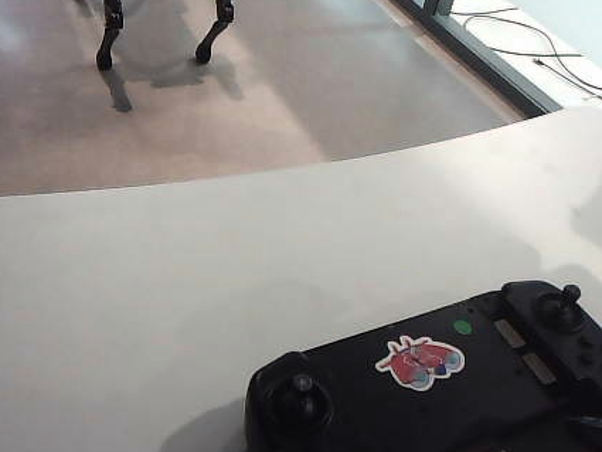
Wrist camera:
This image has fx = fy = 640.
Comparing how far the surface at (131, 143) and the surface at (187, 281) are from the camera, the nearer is the surface at (187, 281).
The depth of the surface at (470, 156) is fifty-five centimetres.
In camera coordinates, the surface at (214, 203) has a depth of forty-six centimetres.
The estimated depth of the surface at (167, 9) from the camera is two hundred eighteen centimetres.
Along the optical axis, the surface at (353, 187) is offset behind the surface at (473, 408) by sixteen centimetres.
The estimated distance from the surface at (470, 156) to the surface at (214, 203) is twenty-three centimetres.
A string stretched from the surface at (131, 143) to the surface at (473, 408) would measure one hundred forty-two centimetres.
